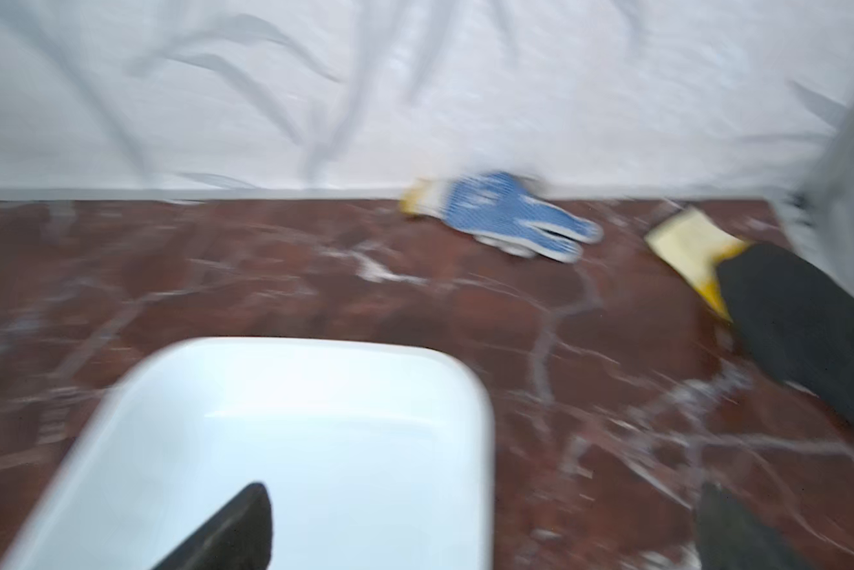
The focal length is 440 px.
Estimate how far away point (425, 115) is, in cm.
48.3
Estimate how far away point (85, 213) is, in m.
0.504
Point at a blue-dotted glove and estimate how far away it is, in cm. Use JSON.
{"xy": [487, 206], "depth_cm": 47.3}
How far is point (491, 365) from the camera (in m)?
0.378
